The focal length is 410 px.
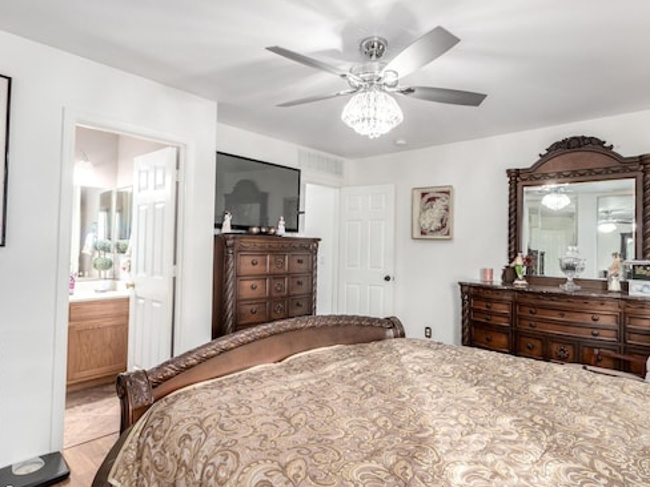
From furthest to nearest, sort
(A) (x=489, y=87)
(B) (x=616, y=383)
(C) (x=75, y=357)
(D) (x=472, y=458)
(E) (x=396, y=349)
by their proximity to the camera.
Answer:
1. (C) (x=75, y=357)
2. (A) (x=489, y=87)
3. (E) (x=396, y=349)
4. (B) (x=616, y=383)
5. (D) (x=472, y=458)

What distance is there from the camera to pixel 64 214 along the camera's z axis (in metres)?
2.66

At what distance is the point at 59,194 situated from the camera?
264 centimetres

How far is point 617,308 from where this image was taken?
3.11 m

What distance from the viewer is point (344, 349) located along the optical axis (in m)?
2.25

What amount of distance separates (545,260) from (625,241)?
67cm

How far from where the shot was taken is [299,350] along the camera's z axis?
7.27 feet

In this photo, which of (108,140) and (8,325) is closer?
(8,325)

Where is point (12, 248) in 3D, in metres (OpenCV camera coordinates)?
(-1.79, 0.02, 2.48)

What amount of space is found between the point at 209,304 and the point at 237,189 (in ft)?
4.13

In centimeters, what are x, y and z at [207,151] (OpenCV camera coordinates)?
(-96, -76, 342)

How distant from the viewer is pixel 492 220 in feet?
13.9

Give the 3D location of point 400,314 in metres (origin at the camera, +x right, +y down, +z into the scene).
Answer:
(0.92, 0.86, 4.95)

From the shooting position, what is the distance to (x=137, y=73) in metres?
2.94

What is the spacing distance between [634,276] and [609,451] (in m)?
2.62

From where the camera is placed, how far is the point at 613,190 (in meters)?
3.51

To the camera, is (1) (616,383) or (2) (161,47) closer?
(1) (616,383)

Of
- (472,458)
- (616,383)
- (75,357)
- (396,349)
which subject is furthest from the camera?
(75,357)

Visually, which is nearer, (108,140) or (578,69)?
(578,69)

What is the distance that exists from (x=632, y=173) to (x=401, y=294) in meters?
2.61

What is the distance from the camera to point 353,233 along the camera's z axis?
17.4 feet

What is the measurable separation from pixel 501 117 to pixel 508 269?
1476mm

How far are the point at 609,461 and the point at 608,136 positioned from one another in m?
3.38
